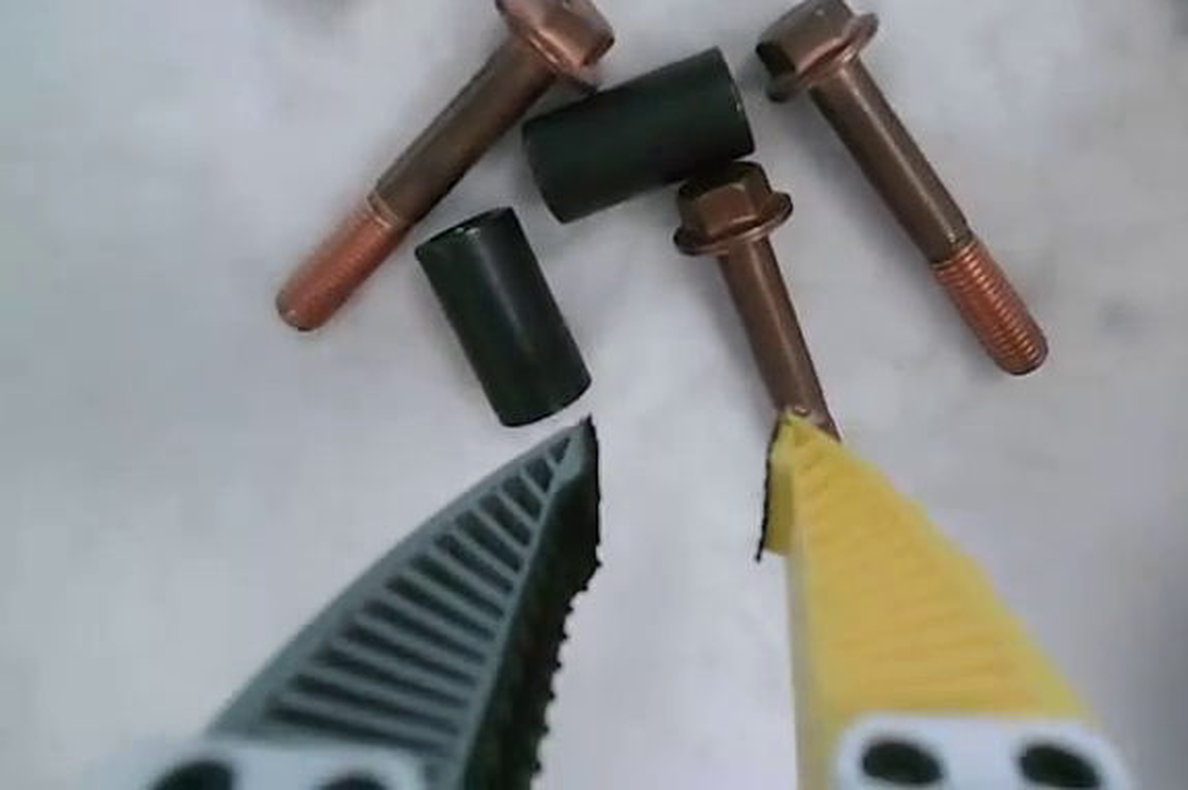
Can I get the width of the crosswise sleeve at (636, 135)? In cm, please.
~1.8 centimetres.

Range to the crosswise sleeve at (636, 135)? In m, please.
~0.154 metres.

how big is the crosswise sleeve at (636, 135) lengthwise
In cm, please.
~3.7 centimetres.

